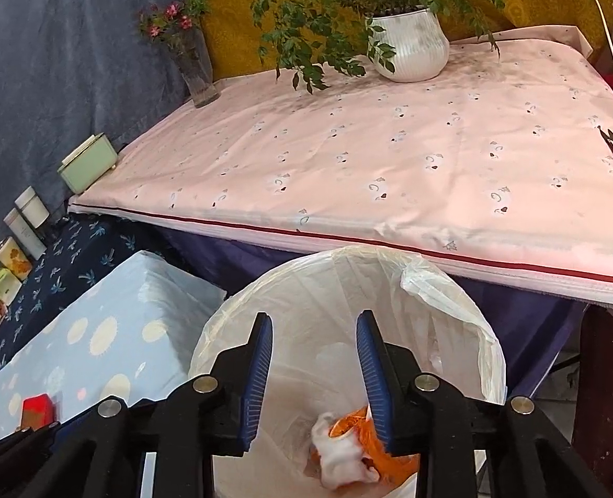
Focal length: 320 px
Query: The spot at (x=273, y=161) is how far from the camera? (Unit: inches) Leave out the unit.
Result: 18.3
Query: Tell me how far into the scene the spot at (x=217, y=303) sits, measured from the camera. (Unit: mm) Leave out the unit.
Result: 565
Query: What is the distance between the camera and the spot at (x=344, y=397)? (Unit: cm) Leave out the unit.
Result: 41.8
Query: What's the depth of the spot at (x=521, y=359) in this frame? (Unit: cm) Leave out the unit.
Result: 50.6
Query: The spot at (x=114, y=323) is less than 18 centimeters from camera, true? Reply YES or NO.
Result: NO.
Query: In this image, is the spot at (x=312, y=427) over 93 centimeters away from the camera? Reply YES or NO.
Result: NO.
